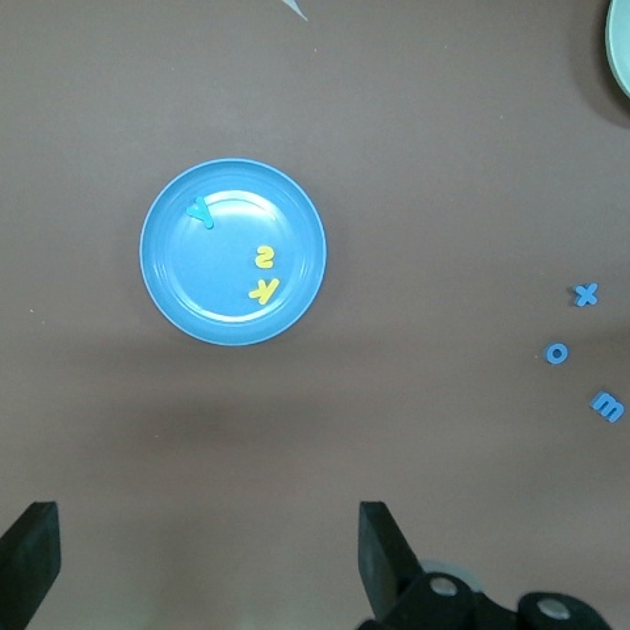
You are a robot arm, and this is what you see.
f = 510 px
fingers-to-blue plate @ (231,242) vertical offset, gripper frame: 4.5 inches up
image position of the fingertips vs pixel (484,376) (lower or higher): lower
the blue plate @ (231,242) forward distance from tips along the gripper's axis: 15.8 inches
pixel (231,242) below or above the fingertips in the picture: above
